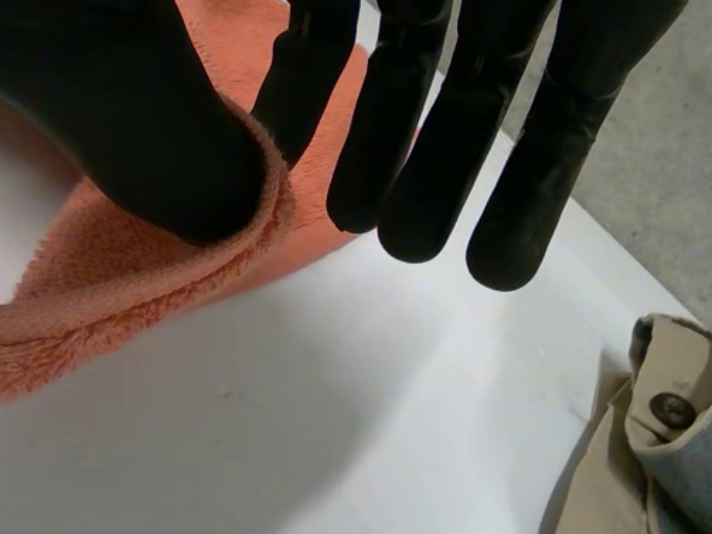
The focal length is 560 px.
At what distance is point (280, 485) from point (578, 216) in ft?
1.665

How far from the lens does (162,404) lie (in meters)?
0.153

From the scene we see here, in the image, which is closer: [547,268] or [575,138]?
[575,138]

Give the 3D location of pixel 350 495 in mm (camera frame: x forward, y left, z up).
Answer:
(170, 2, -70)

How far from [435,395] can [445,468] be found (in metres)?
0.032

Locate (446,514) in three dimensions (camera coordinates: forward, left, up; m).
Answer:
(0.188, -0.031, -0.084)

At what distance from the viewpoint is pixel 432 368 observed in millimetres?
238

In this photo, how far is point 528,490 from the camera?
222 millimetres

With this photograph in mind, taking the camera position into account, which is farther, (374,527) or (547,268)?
(547,268)

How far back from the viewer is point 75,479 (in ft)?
0.415

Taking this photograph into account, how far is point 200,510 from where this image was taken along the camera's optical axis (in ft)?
0.457

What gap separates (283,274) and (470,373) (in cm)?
9.8

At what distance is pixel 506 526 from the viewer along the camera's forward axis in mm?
201

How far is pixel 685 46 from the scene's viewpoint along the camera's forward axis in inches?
21.67

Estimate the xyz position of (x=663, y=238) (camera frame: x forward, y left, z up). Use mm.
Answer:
(602, -326, 30)

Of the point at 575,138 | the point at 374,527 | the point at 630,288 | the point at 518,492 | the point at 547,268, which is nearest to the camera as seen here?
the point at 575,138

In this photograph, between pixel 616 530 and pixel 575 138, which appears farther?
pixel 616 530

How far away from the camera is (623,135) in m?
0.595

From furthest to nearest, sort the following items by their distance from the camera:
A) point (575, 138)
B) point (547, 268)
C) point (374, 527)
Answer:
point (547, 268) → point (374, 527) → point (575, 138)

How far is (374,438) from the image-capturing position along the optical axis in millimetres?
191

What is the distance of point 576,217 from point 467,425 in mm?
412

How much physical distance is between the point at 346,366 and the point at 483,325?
109 mm
